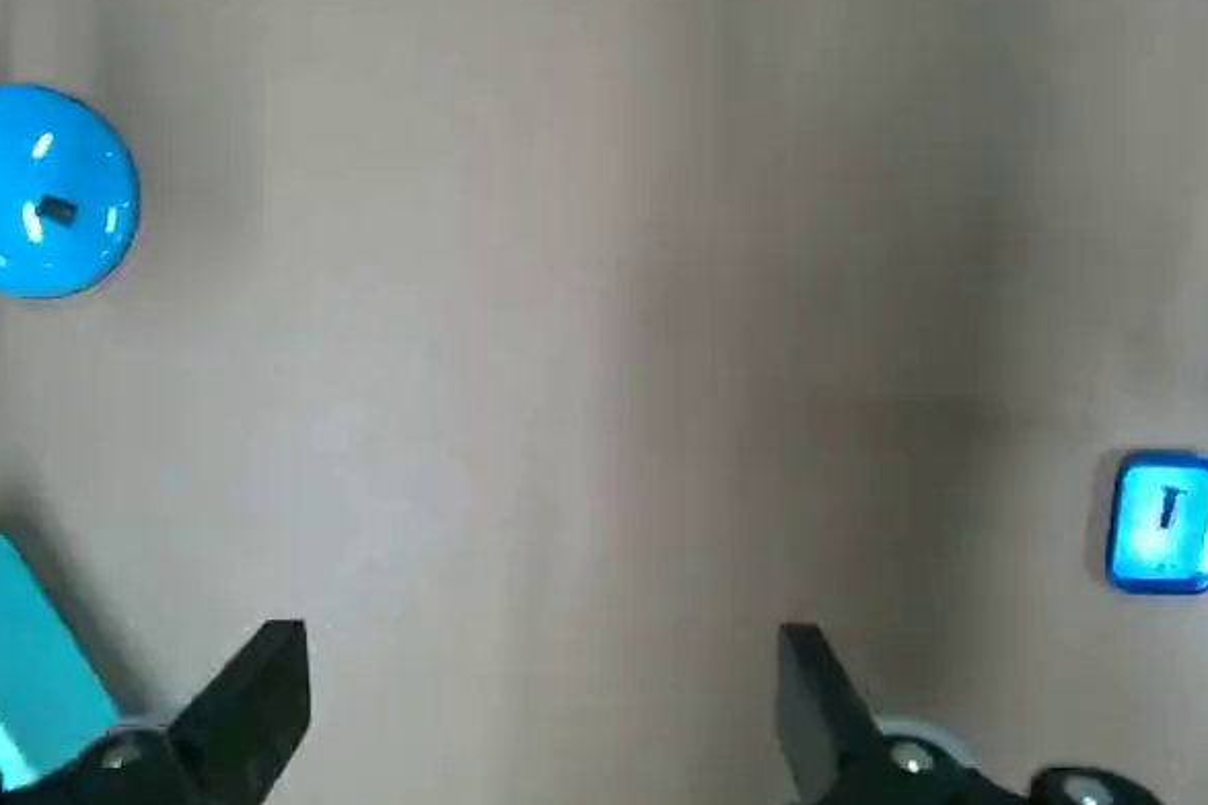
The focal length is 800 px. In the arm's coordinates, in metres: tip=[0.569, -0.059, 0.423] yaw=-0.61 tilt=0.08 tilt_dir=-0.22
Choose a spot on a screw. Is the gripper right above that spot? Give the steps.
Screw: pixel (1087, 791)
Going straight down, the gripper lands at: (543, 389)
Error right in the picture ≈ 0.060 m
Error up in the picture ≈ 0.010 m, after correcting for the viewing angle (in raw pixels, the point is below the landing spot)
Picture right, in the arm's axes = (cos(yaw), sin(yaw)) = (cos(-0.61), sin(-0.61)) = (0.820, -0.573)
Picture up, in the arm's axes = (-sin(yaw), cos(yaw)) = (0.573, 0.820)
Move = error right · picture right + error up · picture up = 0.060 · (0.820, -0.573) + 0.010 · (0.573, 0.820) = (0.055, -0.026) m
New position = tip + move = (0.569, -0.059) + (0.055, -0.026) = (0.624, -0.085) m
Distance to move = √(0.055² + (-0.026)²) = 0.061 m
Lined up (within 0.02 m)? 0.061 ≥ 0.02, so no
